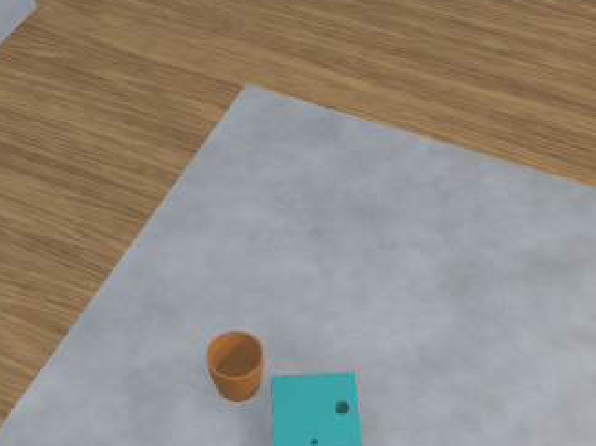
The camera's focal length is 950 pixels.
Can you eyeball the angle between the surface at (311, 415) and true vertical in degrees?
90°
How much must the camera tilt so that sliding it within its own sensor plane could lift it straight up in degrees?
48°
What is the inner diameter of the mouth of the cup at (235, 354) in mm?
48 millimetres
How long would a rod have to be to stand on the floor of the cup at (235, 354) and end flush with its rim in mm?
42 millimetres
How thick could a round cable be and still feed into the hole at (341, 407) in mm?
14 millimetres
